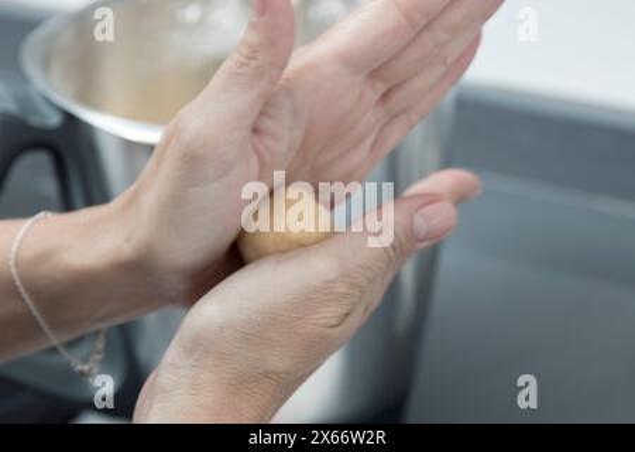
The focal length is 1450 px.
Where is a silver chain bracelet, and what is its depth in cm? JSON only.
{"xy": [43, 324], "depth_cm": 60.8}
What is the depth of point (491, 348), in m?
0.704
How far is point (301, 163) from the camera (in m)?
0.611
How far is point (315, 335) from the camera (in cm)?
54.3
